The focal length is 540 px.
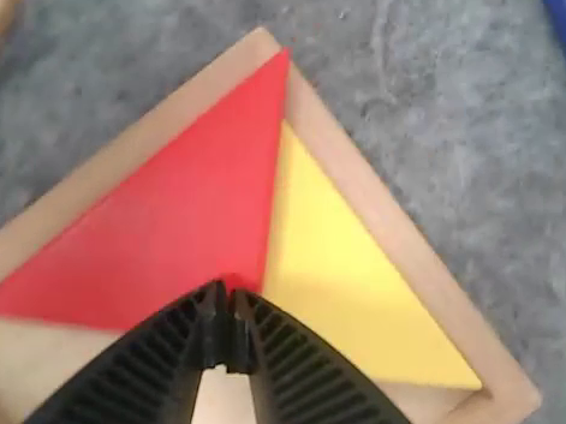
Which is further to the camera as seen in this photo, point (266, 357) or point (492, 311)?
point (492, 311)

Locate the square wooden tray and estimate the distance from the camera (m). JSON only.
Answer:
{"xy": [352, 185], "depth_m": 0.136}

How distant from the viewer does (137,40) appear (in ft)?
0.449

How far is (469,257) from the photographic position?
0.150 metres

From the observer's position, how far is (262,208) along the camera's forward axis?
0.133 m

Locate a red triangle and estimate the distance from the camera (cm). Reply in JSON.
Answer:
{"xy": [172, 226], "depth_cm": 13.2}

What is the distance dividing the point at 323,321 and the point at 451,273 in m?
0.039

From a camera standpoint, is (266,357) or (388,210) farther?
(388,210)

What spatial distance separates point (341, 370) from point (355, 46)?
8.5cm

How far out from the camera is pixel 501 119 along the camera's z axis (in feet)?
0.490

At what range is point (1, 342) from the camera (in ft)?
0.444

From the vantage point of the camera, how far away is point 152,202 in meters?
0.131

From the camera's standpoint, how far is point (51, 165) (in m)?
0.136

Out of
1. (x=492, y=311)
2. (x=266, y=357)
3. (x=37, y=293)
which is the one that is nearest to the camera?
(x=266, y=357)

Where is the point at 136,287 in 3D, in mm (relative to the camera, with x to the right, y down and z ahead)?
(-36, 19, 132)

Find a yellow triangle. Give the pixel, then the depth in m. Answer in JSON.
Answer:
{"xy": [339, 288], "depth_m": 0.137}

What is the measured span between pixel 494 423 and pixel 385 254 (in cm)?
5.4

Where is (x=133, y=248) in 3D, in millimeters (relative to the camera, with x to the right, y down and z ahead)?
(-36, 9, 131)

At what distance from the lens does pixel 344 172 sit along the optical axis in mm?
136
